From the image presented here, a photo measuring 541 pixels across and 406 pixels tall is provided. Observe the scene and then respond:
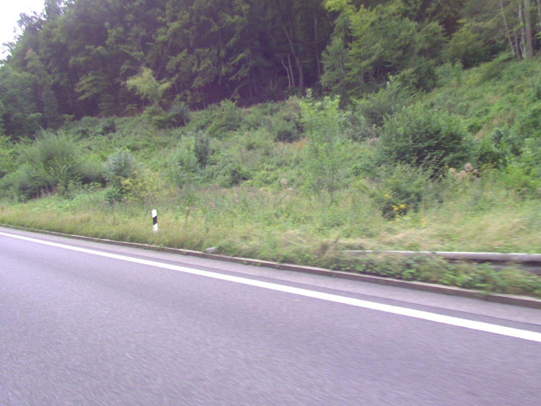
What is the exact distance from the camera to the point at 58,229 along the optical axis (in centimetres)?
1750

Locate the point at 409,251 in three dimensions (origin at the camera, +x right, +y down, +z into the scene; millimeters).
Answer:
(2419, 818, 6720)

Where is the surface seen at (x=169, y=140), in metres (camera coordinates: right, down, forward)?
(-16.14, -9.71, 62.97)

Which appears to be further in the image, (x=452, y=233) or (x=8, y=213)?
(x=8, y=213)

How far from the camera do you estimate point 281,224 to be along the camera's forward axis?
11.9m

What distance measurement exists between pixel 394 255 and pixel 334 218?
520 cm

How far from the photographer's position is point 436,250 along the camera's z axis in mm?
6403

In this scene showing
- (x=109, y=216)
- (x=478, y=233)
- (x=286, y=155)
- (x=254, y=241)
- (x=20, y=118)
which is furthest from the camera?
(x=20, y=118)

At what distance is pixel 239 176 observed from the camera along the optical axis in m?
33.6

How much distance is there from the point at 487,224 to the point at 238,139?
46.1 m

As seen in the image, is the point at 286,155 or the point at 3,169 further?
the point at 3,169

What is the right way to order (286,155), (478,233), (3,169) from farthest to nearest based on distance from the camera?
(3,169), (286,155), (478,233)

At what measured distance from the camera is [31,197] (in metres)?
38.7

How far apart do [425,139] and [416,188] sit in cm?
1252

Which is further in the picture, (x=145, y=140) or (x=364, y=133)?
(x=145, y=140)

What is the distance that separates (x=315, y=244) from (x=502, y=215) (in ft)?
15.1

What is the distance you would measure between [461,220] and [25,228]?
21.4 metres

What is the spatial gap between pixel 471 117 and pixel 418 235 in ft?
102

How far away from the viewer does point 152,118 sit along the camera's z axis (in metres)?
64.1

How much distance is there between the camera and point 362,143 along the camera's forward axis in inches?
1304

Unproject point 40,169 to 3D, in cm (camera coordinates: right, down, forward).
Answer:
(-2342, -340, 4054)

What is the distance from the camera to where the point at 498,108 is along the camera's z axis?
31.5 m

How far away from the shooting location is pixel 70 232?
1653 cm
